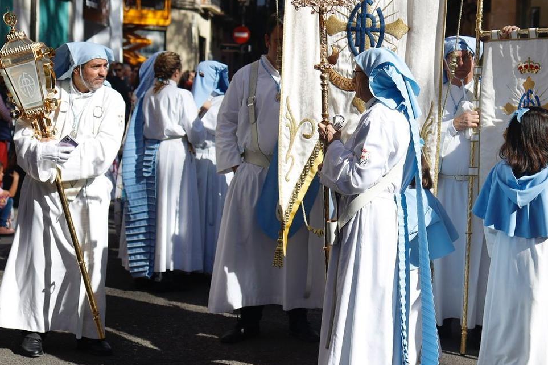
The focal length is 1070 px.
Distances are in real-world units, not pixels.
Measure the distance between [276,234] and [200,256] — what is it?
2.46 meters

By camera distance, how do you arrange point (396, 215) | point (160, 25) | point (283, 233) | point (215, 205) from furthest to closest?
point (160, 25)
point (215, 205)
point (283, 233)
point (396, 215)

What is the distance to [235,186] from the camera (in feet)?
24.7

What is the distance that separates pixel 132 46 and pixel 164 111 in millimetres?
23262

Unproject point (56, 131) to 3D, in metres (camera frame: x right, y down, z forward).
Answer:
(-1.36, -0.32, 6.80)

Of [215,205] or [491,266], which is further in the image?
[215,205]

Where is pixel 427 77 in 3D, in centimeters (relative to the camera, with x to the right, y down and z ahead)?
(101, -70, 703)

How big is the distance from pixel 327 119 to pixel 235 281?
74.7 inches

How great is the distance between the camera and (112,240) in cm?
1204

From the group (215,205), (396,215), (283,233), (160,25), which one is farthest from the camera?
(160,25)

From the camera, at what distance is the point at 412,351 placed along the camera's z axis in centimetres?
571

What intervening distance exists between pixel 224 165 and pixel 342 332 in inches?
98.2

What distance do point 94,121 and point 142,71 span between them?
3.35 m

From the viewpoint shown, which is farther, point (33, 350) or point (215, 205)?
point (215, 205)

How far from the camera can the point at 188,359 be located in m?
6.74

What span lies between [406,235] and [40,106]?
239cm

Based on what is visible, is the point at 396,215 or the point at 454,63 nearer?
the point at 396,215

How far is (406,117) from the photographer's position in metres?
5.45

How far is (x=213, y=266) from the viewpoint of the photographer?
340 inches

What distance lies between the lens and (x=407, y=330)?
559 centimetres

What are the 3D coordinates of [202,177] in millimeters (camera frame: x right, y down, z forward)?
(-631, -45, 9626)

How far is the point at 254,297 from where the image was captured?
7242 millimetres

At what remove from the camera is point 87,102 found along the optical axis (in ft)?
22.6
